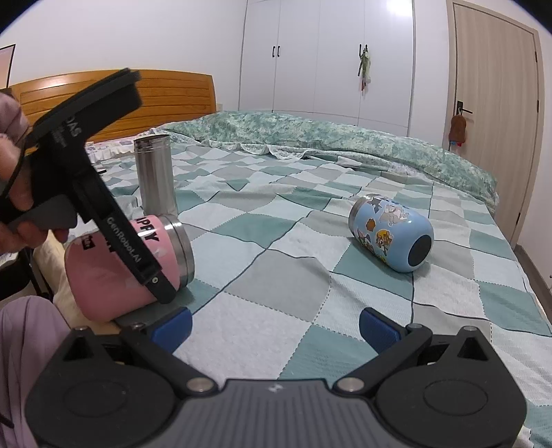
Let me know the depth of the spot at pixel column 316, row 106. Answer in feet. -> 6.6 feet
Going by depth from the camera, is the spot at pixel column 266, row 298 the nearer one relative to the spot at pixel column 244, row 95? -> Yep
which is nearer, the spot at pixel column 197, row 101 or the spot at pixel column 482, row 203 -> The spot at pixel column 482, row 203
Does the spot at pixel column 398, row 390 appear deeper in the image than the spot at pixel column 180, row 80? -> Nope
